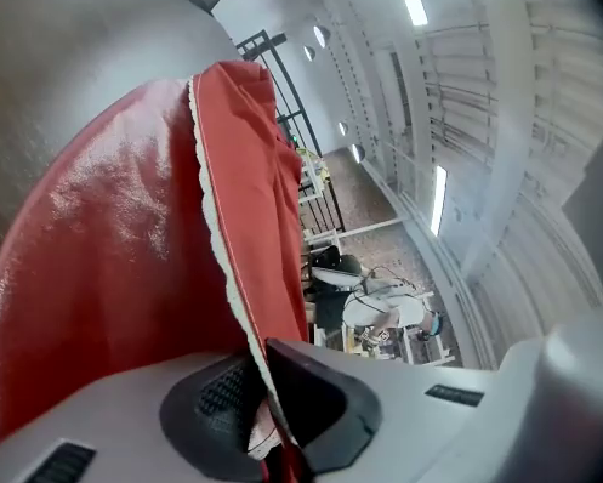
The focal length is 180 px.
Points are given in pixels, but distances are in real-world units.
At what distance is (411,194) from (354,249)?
1.970 m

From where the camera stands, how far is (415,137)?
280.0cm

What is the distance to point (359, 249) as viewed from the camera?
4128 millimetres

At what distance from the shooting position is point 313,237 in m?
4.293

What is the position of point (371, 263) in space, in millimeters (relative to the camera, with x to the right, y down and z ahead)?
(1472, 461, 3796)

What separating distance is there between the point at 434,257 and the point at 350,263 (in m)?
2.278

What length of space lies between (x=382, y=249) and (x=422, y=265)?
2.876ft

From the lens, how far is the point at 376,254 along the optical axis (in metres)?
3.897

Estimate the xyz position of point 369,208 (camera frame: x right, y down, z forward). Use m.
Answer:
(1.809, -0.875, 4.816)

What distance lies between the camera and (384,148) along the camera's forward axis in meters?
4.350

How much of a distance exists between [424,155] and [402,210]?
1547 millimetres

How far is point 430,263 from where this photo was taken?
3283mm

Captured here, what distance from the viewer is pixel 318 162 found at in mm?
2876

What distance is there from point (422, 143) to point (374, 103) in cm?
178.1

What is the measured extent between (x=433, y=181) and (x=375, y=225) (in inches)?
62.40

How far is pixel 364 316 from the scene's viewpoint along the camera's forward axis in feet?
4.462

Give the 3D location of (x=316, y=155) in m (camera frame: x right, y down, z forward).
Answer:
(0.272, -1.423, 2.937)

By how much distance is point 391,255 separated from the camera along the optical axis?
3761 millimetres
